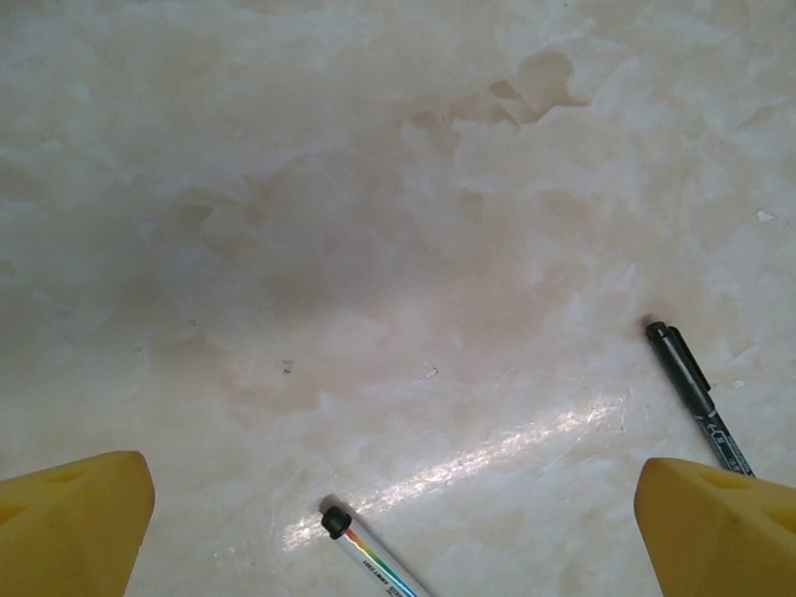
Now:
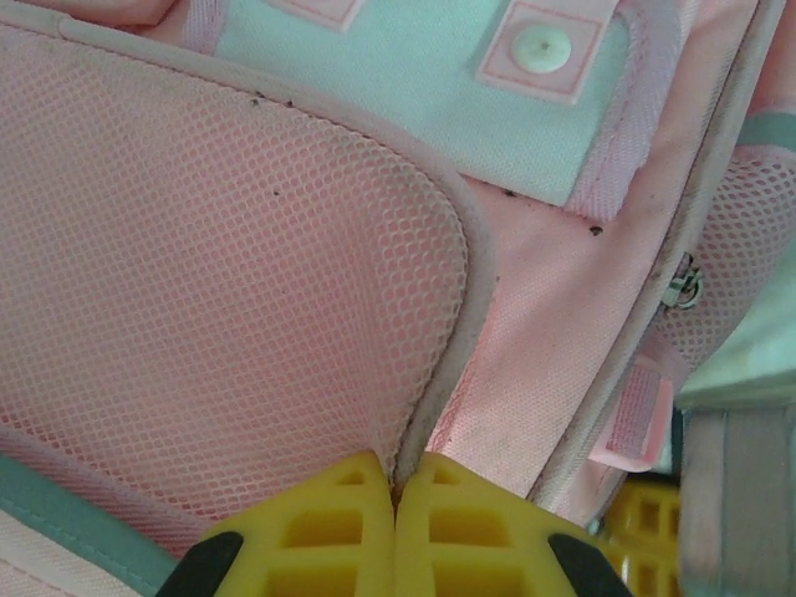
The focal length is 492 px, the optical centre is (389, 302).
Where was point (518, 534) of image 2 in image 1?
on the gripper
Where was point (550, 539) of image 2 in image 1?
on the gripper
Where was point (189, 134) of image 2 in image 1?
out of view
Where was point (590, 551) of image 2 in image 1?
on the gripper
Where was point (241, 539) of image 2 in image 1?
on the gripper
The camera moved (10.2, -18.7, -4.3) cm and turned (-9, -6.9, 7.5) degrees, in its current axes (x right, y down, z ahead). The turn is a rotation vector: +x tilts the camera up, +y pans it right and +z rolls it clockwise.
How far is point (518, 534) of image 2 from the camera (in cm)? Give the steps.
Same point in image 1: it moves with the camera, so can't triangulate
Estimated depth ≈ 6.5 cm
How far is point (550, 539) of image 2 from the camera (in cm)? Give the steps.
Same point in image 1: it moves with the camera, so can't triangulate
Estimated depth ≈ 6.3 cm
